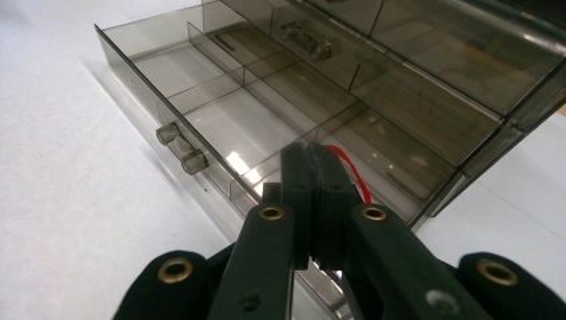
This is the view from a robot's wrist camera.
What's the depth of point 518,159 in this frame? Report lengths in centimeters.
21 cm

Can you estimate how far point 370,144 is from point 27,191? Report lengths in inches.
8 in

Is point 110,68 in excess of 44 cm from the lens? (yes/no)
No

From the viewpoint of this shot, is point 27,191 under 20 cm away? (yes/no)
Yes

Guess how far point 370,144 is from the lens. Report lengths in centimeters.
19 cm

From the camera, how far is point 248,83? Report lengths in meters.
0.22 m

